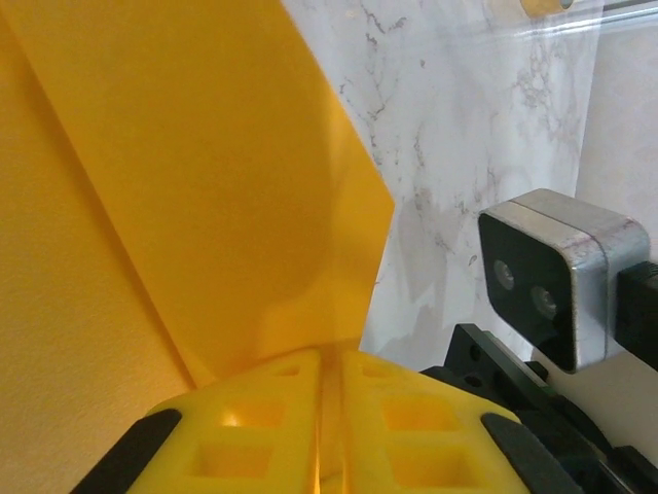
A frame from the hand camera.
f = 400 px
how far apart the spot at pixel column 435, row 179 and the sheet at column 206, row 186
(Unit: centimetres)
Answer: 14 centimeters
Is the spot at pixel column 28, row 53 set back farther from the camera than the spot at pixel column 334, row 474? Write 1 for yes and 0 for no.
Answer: 0
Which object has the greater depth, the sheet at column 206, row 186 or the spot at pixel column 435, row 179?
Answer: the spot at pixel column 435, row 179
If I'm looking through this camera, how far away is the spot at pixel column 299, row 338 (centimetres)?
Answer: 9 centimeters
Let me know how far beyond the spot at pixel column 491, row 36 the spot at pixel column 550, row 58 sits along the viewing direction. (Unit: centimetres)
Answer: 12 centimeters
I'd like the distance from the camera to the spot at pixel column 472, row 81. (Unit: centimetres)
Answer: 21 centimeters
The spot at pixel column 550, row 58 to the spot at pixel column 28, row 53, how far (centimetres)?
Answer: 40 centimeters
